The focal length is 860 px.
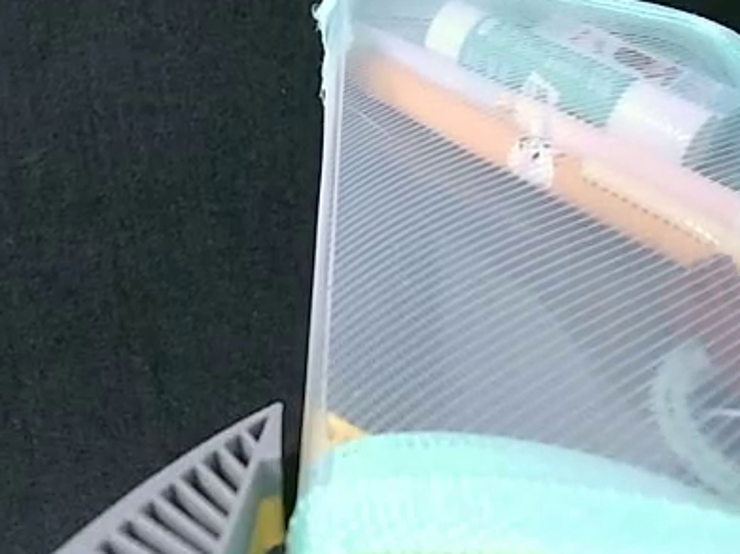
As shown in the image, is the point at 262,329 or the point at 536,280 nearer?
the point at 536,280

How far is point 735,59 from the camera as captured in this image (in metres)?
0.258

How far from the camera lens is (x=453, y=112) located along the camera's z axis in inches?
9.19

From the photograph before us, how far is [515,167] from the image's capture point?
8.89 inches

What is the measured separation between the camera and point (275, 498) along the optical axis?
4.43 inches

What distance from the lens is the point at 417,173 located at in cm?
21.9

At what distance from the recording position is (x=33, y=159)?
267 mm

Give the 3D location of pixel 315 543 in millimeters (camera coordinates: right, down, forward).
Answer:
(-6, 30, 97)

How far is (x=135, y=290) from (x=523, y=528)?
193mm

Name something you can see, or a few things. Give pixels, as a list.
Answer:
- teal zip band (547,515)

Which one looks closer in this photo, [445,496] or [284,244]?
[445,496]

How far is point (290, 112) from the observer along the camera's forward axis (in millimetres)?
268

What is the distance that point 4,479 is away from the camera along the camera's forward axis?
0.861 ft

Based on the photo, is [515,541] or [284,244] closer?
[515,541]

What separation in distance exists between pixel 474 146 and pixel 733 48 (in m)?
0.091

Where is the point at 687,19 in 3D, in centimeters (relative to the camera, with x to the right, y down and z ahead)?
(9.5, -7.7, 26.6)

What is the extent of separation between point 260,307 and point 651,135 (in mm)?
122
